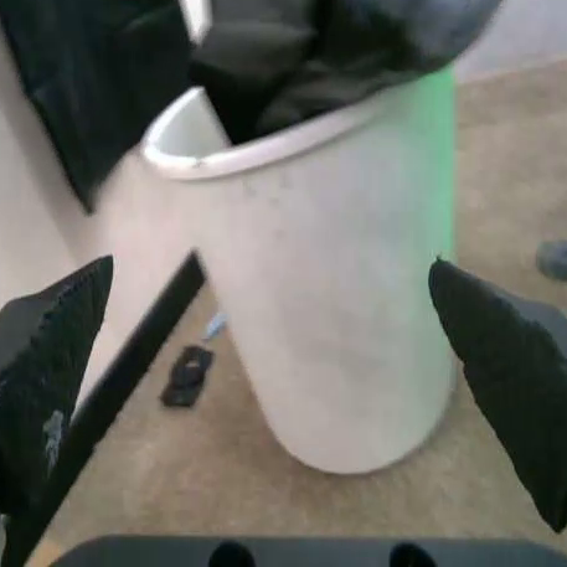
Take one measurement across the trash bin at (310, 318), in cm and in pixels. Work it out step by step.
Physical size ~ 25.6 cm
Endpoints: (298, 126), (321, 469)
Size in the image = sqrt((321 - 298)**2 + (469 - 126)**2) = 344 px
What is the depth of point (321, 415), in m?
0.349
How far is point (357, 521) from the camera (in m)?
0.353
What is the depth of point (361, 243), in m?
0.272
